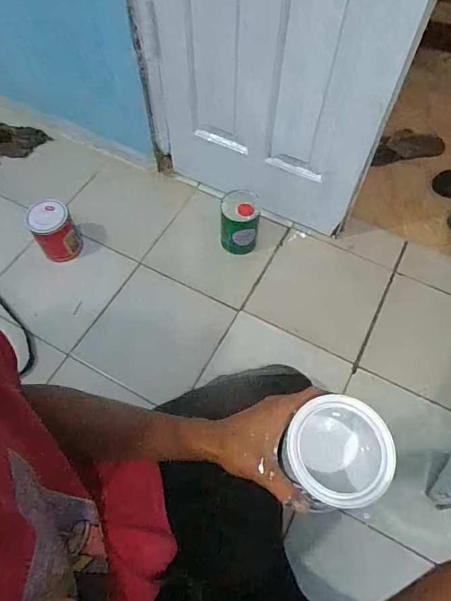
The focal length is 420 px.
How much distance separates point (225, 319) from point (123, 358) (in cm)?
26.1

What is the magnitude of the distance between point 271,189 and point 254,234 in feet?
0.528

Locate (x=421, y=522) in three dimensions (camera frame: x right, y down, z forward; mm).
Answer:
(377, 428, 799)

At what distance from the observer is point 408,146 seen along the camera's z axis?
1.329 meters

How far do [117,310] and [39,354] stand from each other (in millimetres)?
205

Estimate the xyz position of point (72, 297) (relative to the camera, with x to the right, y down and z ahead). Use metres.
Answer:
(-0.388, -0.009, 1.057)

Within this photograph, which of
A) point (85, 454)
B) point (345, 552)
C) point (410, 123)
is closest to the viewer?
point (85, 454)

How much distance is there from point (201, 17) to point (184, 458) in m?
1.260

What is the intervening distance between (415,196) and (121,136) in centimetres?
92.5

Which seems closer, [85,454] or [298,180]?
[85,454]

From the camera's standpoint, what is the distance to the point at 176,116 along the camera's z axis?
1.146m

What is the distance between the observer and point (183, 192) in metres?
1.237

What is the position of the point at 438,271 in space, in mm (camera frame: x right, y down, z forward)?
(560, -76, 1094)

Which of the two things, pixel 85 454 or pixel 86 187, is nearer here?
pixel 85 454

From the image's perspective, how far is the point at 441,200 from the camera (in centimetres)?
126.9

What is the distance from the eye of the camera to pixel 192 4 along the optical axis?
1.181 metres

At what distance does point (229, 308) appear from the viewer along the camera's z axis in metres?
1.047

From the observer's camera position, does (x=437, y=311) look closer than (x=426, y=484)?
No

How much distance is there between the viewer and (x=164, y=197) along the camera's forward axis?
4.032ft

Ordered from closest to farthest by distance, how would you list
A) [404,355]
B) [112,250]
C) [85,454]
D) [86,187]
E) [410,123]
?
[85,454] < [404,355] < [112,250] < [86,187] < [410,123]

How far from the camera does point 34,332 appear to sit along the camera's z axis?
3.263 ft

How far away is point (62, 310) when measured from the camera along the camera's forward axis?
40.71 inches

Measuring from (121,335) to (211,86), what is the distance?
0.864 metres
